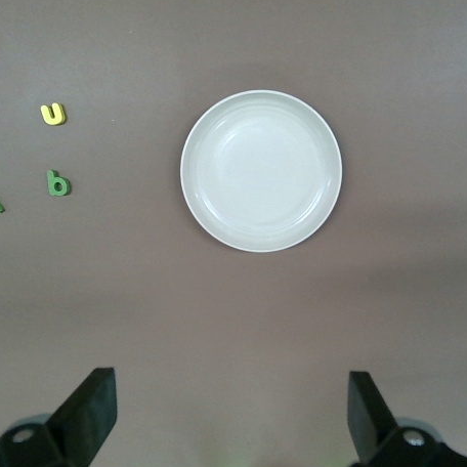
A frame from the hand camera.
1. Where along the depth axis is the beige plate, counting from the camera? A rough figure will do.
Roughly 51 cm
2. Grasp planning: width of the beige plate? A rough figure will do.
Roughly 20 cm
